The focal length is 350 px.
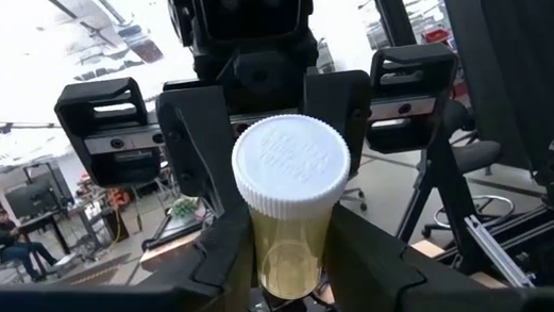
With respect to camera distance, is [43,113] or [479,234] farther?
[43,113]

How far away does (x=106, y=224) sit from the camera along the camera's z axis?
524.6cm

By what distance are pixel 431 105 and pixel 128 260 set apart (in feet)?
15.558

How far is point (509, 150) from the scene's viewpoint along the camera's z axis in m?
2.710

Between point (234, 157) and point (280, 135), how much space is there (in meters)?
0.012

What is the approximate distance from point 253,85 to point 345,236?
3.80 inches

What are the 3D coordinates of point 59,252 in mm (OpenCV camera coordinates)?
(-3198, 1418, 4859)

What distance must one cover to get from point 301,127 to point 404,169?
408.4cm

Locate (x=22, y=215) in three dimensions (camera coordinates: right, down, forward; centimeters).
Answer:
(-363.0, 84.9, 470.4)

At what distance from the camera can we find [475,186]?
2.961m

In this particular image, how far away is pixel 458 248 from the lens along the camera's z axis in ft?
2.202

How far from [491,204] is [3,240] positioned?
5.765 metres

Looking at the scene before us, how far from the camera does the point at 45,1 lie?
3347mm

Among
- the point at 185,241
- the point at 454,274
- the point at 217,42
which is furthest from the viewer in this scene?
the point at 185,241

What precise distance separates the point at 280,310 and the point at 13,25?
4.207 metres

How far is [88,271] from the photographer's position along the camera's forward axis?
14.435 ft

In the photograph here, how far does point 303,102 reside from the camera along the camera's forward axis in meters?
0.156

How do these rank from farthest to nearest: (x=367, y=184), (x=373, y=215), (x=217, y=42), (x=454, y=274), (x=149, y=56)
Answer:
(x=149, y=56) → (x=367, y=184) → (x=373, y=215) → (x=217, y=42) → (x=454, y=274)

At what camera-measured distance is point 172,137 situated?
14.3 centimetres

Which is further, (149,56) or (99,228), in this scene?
(99,228)

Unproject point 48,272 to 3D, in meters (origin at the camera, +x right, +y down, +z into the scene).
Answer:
(-3.226, 1.634, 4.660)

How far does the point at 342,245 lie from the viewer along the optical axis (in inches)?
3.32

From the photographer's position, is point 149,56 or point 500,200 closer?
point 500,200
